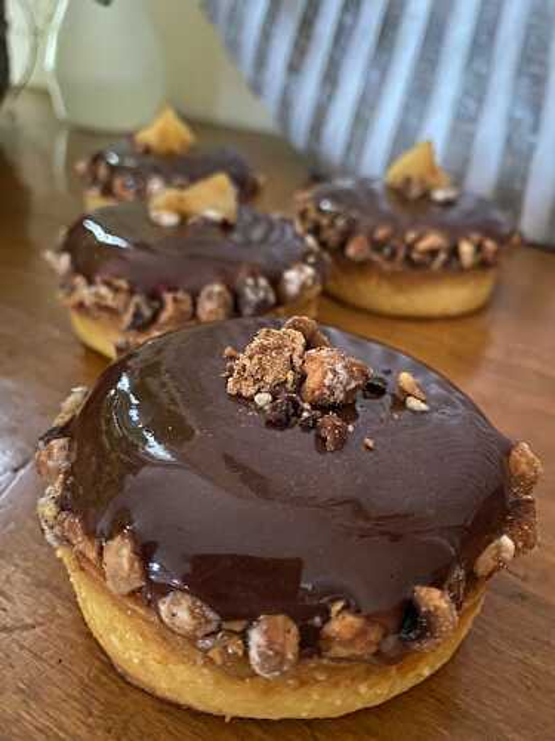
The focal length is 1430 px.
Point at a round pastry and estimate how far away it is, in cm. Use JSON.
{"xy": [281, 517], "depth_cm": 24.8}
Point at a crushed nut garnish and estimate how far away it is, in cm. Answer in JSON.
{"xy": [299, 380], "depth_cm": 27.2}
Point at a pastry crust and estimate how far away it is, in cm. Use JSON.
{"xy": [241, 692], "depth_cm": 25.6}
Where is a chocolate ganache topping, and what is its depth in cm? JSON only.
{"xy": [286, 483], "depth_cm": 25.4}
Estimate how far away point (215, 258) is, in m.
0.35
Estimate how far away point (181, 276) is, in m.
0.35
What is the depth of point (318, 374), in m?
0.27
